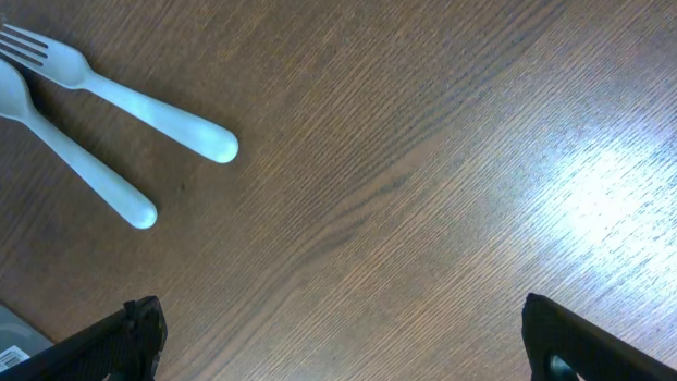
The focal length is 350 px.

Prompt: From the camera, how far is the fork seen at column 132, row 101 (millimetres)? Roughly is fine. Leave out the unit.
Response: 221

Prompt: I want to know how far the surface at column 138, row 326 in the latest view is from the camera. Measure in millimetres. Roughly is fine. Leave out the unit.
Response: 83

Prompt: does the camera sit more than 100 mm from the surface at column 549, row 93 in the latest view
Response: Yep

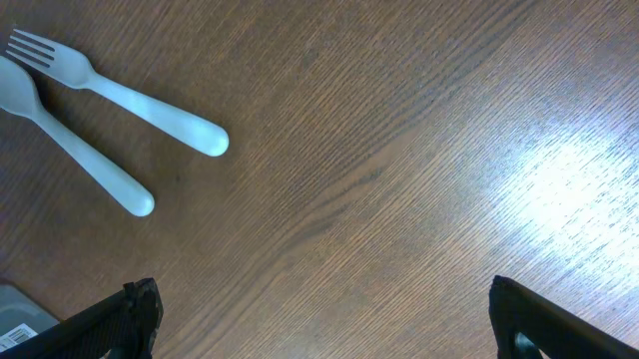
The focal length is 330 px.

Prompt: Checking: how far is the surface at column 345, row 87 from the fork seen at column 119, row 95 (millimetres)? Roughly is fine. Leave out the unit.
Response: 157

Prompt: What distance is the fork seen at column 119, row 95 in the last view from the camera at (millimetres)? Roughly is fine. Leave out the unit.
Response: 224

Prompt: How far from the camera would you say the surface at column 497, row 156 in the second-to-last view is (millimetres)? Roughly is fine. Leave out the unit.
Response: 222

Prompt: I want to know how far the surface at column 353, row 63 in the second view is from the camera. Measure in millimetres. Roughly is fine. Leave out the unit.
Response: 216

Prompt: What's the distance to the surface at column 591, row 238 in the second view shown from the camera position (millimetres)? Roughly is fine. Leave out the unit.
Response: 226

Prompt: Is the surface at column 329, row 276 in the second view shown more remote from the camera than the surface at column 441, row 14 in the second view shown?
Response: Yep

